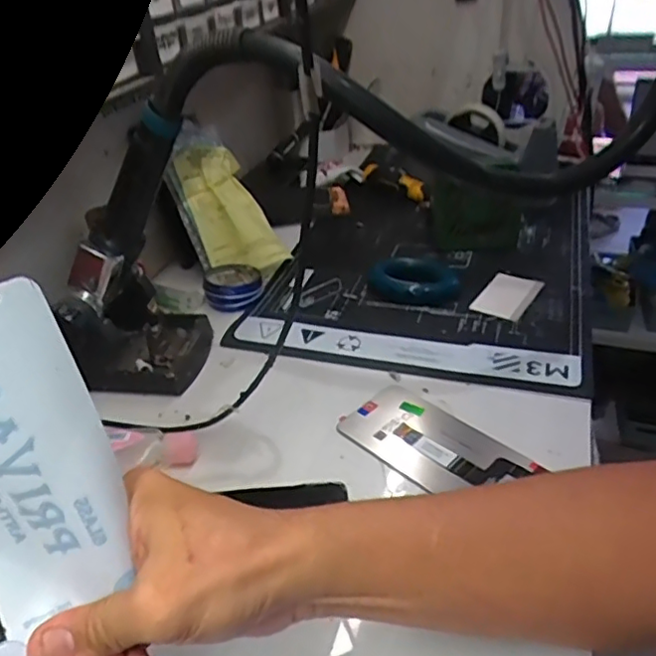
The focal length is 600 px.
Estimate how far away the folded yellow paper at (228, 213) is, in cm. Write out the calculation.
Endpoints: (189, 149), (265, 279)
Actual size ~ 17.1 cm
Size in pixels = sqrt((265 - 189)**2 + (279 - 149)**2) = 151 px
Depth = focal length * actual size / size in pixels = 600 * 17.1 / 151 = 67.9 cm
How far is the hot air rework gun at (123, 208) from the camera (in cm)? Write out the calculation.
Endpoints: (180, 113), (94, 309)
Actual size ~ 16.8 cm
Size in pixels = sqrt((180 - 94)**2 + (309 - 113)**2) = 214 px
Depth = focal length * actual size / size in pixels = 600 * 16.8 / 214 = 47.1 cm
